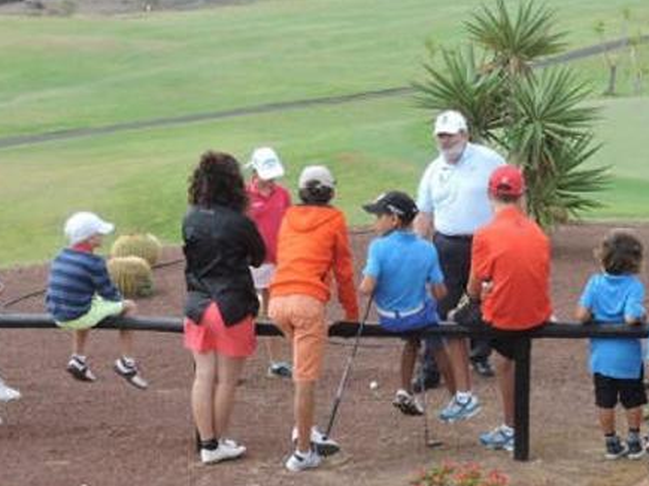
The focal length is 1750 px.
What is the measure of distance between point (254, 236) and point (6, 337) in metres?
5.48

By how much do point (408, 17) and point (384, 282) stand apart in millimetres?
51954

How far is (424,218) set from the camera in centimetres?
1181

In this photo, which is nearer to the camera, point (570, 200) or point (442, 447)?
point (442, 447)

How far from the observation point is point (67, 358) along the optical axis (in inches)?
538

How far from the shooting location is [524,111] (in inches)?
716

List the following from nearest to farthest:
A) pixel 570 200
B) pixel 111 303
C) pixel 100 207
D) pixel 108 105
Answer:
pixel 111 303 < pixel 570 200 < pixel 100 207 < pixel 108 105

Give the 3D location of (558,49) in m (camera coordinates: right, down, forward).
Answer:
(2.99, -2.47, 22.27)

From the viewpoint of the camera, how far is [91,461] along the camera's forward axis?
10064 millimetres

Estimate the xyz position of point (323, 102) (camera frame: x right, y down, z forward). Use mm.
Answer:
(-33, -3415, 42618)

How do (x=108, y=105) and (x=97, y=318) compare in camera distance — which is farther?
(x=108, y=105)

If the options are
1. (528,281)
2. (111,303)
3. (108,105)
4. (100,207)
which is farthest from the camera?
(108,105)

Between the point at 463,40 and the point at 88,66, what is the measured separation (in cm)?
1095

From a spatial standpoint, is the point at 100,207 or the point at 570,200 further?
the point at 100,207

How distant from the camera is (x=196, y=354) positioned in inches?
387

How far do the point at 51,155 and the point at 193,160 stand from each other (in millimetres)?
5453

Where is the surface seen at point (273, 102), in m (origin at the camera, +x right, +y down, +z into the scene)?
(-1.23, -3.44, 43.04)

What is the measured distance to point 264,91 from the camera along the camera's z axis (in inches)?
1788

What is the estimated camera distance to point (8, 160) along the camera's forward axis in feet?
106

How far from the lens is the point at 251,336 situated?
9.70m

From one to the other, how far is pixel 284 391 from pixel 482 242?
2.94 m

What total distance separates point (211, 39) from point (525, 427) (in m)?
48.8

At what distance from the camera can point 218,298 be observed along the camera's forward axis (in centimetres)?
964
